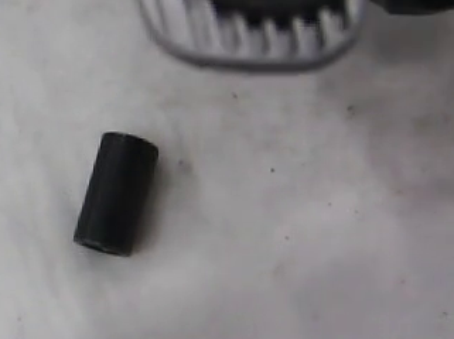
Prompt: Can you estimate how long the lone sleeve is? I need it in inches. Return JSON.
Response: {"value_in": 1.4}

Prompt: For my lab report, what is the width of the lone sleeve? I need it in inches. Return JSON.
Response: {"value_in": 0.7}

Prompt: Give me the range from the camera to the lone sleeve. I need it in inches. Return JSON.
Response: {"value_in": 7.8}

